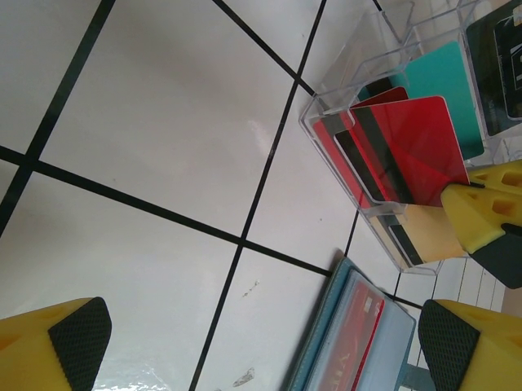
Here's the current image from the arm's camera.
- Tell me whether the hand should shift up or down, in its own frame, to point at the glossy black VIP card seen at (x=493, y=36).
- Up
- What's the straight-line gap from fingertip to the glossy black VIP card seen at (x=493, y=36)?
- 19.5 cm
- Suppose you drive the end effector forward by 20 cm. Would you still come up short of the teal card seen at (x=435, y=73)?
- No
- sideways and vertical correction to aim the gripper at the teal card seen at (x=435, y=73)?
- 9.3 cm to the right; 5.6 cm up
